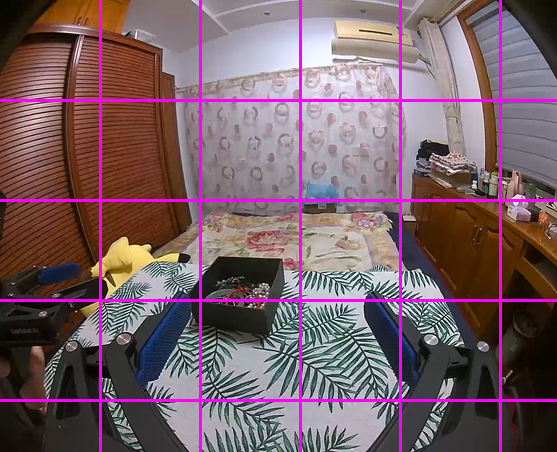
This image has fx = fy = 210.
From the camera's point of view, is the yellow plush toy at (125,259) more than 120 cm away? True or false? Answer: false
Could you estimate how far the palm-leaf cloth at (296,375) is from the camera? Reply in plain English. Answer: About 22.3 cm.
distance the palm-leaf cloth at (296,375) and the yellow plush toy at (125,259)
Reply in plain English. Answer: They're about 73.8 cm apart.
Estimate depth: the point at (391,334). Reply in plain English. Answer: 7.8 cm from the camera.
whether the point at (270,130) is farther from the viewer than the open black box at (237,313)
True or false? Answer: true
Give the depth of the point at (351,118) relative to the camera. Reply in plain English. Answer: It's 176.5 cm away.
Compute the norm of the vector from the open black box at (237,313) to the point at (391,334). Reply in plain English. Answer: Around 23.6 cm.
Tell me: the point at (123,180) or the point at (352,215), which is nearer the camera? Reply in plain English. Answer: It looks like the point at (123,180) is nearer.
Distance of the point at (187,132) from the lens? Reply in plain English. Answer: 210.0 cm, roughly.
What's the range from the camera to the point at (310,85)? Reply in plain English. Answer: Approximately 171.2 cm.
